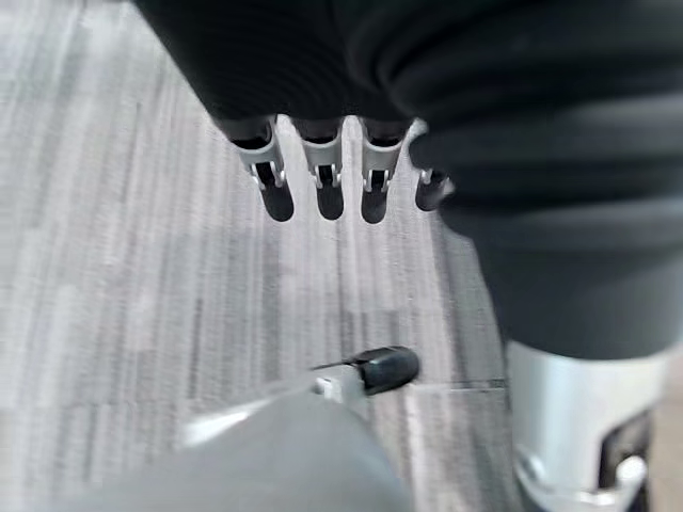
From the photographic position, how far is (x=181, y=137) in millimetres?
653

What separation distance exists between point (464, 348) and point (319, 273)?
29.1cm

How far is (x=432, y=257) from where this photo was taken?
2.001ft

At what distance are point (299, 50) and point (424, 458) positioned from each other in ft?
1.927

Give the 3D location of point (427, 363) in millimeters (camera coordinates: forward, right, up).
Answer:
(557, 134, -168)

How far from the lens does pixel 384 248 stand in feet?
2.005

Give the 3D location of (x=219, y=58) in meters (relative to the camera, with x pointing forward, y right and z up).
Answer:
(0.073, -0.030, 0.047)

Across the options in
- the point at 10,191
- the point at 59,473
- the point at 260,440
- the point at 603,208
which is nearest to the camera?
the point at 603,208

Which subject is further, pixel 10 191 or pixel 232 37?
pixel 10 191

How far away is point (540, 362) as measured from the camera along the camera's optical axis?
6.7 centimetres

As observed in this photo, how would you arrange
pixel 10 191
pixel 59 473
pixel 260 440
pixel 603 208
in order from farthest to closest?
1. pixel 10 191
2. pixel 59 473
3. pixel 260 440
4. pixel 603 208

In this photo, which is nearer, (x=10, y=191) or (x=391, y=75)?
(x=391, y=75)

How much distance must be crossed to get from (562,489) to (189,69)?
0.131 meters

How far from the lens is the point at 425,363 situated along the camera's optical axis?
0.557m

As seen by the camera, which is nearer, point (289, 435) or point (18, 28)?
point (289, 435)

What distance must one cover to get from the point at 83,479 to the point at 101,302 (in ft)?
0.875

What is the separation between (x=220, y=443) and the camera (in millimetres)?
193

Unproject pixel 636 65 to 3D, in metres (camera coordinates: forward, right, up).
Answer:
(0.043, 0.039, 0.027)

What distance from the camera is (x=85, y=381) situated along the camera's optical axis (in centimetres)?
51.0

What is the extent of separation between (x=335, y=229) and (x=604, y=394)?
56.7 centimetres

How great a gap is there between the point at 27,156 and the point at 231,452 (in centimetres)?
77.4

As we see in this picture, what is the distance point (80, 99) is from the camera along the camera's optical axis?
66.3cm

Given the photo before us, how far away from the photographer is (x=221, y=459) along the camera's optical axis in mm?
175
